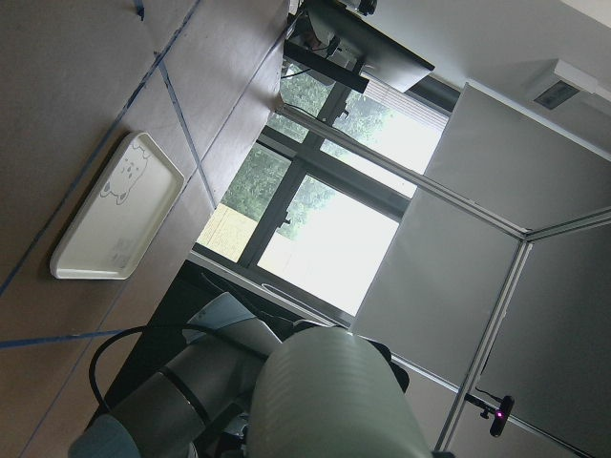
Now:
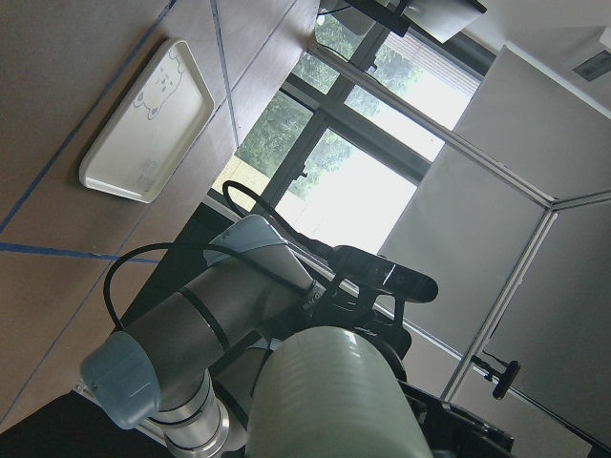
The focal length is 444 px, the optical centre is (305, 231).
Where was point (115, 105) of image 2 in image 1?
[81, 200]
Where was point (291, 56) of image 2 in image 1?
[259, 120]
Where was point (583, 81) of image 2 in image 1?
[546, 110]
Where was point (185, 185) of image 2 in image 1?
[163, 253]
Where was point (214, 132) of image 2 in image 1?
[188, 199]
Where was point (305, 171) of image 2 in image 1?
[288, 217]
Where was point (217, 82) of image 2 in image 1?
[185, 157]
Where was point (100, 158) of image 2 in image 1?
[71, 249]
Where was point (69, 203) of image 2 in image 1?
[42, 295]
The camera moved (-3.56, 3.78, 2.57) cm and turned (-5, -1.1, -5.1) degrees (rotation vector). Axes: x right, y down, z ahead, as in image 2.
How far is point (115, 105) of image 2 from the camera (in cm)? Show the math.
In image 1: (81, 200)
Lens distortion: small
Without the rotation = (81, 200) rotated by (5, 1.1, 5.1) degrees = (94, 142)
Disparity in y = 142 - 105 = 37 px
Pixels from centre = 142 - 231 = -89 px
Depth = (focal length * move down - pixels from centre * move ahead) / disparity = (444 * 3.78 - (-89) * 2.57) / 37 = (1678.32 - (-228.73)) / 37 = 1907.05 / 37 = 51.5 cm
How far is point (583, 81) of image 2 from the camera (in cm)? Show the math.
In image 1: (546, 110)
Lens distortion: small
Without the rotation = (546, 110) rotated by (5, 1.1, 5.1) degrees = (576, 89)
Disparity in y = 89 - 81 = 8 px, too small to triangulate
Depth by eye ~ 259.9 cm
